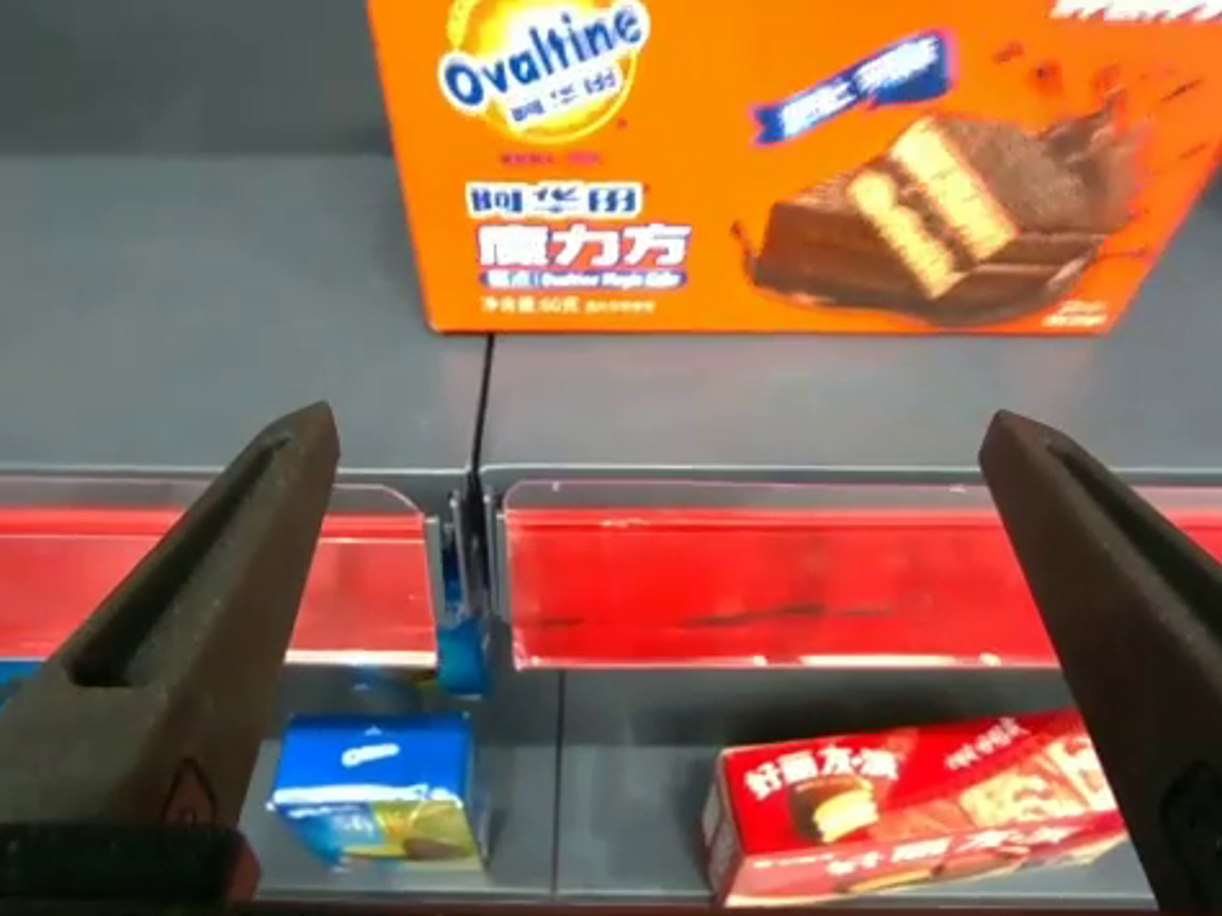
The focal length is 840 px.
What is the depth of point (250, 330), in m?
0.219
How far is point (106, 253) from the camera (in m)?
0.236
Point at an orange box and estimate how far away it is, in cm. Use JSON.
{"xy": [816, 153], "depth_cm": 19.2}
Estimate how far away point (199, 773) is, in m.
0.079
